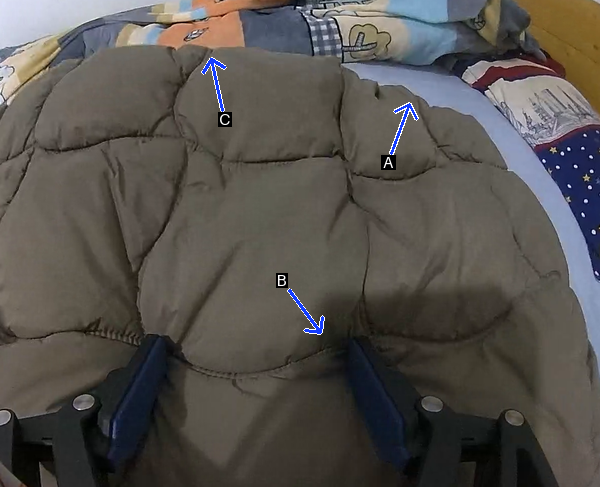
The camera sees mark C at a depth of 15.7 cm.
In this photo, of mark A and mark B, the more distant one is mark A.
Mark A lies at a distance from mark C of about 13.4 cm.
